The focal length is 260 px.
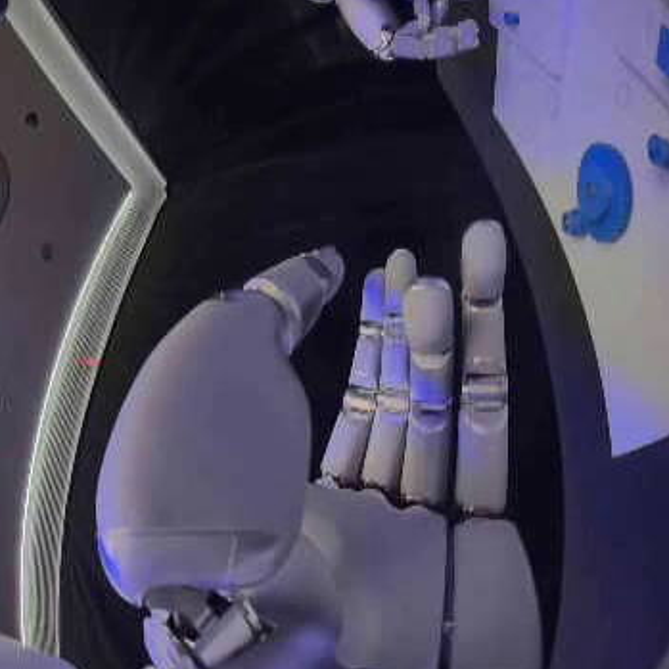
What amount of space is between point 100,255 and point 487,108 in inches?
58.96

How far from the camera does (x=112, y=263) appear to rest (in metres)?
0.96

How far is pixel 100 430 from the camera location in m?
0.74

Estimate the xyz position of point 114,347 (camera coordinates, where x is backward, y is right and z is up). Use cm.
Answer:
(-88.7, -96.5, -4.6)

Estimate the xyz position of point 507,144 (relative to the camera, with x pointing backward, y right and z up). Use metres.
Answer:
(-0.298, 0.256, 0.219)

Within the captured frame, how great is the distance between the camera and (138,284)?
3.228 feet

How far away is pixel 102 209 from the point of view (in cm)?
93.7

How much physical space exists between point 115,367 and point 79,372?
0.651ft

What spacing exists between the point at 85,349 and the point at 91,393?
160 mm

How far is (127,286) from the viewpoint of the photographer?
39.69 inches

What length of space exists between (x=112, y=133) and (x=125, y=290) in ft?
2.36

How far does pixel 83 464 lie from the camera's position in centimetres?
69.6

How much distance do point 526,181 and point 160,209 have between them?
5.186 feet

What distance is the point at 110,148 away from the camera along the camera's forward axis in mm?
912

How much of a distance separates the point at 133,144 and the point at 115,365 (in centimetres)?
99.5

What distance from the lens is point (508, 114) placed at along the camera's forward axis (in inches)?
10.46

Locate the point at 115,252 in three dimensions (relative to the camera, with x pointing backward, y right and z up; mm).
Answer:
(-977, -1071, 335)

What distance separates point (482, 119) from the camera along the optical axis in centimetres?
35.4
